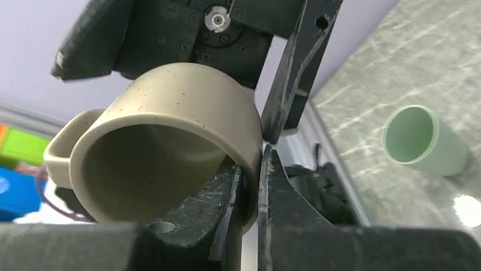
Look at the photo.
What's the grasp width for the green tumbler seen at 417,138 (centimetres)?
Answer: About 6.6 cm.
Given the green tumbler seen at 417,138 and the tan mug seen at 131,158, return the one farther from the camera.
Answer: The green tumbler.
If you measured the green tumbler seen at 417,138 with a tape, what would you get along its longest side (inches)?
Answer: About 4.7 in.
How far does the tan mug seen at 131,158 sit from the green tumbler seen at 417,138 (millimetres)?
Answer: About 444 mm.
